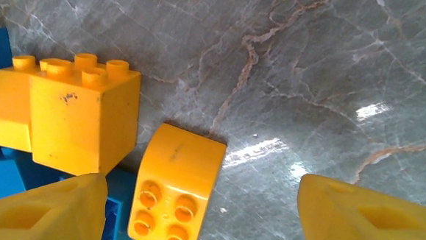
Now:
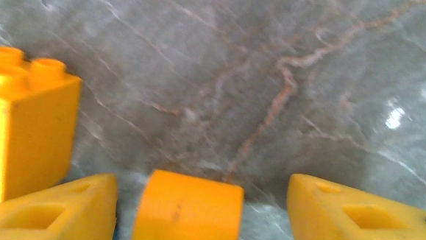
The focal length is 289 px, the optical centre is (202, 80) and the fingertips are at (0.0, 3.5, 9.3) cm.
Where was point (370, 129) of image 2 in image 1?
[316, 88]
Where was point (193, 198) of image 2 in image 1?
[186, 148]
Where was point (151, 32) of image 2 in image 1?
[149, 23]
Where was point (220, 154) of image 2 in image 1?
[206, 112]
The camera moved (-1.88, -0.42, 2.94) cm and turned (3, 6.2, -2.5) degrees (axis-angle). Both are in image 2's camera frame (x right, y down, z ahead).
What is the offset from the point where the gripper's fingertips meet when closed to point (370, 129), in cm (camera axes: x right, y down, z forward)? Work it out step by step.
In image 1: (316, 88)
Lens distortion: small
With the camera's turn undone = (316, 88) rotated by (-3, -6.2, 2.5) degrees = (281, 107)
Disparity in x = 281 − 370 = -89 px
Pixels from centre = 281 − 202 = 79 px
Depth = (focal length × move right − pixels from centre × move ahead) / disparity = (289 × (-1.88) − 79 × 2.94) / (-89) = (-543.32 − 232.26) / (-89) = -775.58 / (-89) = 8.7 cm
Right of the camera = (x − centre x) × depth / focal length = (370 − 202) × 8.7 / 289 = 5.1 cm
Down from the camera = (y − centre y) × depth / focal length = (129 − 80) × 8.7 / 289 = 1.5 cm
Offset = (right, down, depth) − fingertips = (5.1, 1.5, 8.7) − (0.0, 3.5, 9.3) = (5.1, -2.0, -0.6) cm
Between the fingers? no
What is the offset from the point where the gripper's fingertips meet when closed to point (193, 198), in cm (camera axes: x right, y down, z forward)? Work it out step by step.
In image 1: (186, 148)
Lens distortion: small
With the camera's turn undone = (186, 148) rotated by (-3, -6.2, 2.5) degrees = (150, 164)
Disparity in x = 150 − 193 = -43 px
Pixels from centre = 150 − 202 = -52 px
Depth = (focal length × move right − pixels from centre × move ahead) / disparity = (289 × (-1.88) − (-52) × 2.94) / (-43) = (-543.32 − (-152.88)) / (-43) = -390.44 / (-43) = 9.1 cm
Right of the camera = (x − centre x) × depth / focal length = (193 − 202) × 9.1 / 289 = -0.3 cm
Down from the camera = (y − centre y) × depth / focal length = (198 − 80) × 9.1 / 289 = 3.7 cm
Offset = (right, down, depth) − fingertips = (-0.3, 3.7, 9.1) − (0.0, 3.5, 9.3) = (-0.3, 0.2, -0.2) cm
Between the fingers? yes
